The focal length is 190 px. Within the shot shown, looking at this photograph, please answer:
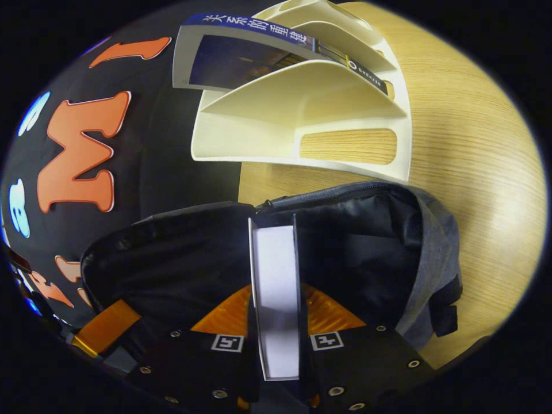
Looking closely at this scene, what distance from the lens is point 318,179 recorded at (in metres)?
0.28

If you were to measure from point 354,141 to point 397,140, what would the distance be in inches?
2.40

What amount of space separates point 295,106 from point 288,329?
25.0cm

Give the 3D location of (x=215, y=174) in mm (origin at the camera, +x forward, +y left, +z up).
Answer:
(494, 170, 105)

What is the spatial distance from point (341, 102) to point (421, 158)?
0.11 m

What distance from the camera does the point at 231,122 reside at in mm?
240

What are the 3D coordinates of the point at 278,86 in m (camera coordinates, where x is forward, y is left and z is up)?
(0.139, -0.004, 0.129)

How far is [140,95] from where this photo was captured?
0.978 feet

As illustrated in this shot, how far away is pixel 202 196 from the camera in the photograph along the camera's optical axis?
0.48 metres

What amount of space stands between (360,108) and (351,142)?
0.192 ft

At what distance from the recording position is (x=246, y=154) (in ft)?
0.85

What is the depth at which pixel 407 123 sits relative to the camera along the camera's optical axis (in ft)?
0.46

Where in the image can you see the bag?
(361, 230)

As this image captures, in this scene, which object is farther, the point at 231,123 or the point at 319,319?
the point at 231,123

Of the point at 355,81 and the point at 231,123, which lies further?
the point at 231,123

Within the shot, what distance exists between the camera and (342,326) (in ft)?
0.23

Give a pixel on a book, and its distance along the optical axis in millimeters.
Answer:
(275, 287), 111 millimeters

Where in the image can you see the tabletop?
(476, 144)

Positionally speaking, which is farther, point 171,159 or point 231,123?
point 171,159

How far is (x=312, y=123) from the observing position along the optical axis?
10.34 inches

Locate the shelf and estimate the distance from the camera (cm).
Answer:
[303,98], 16.4 cm
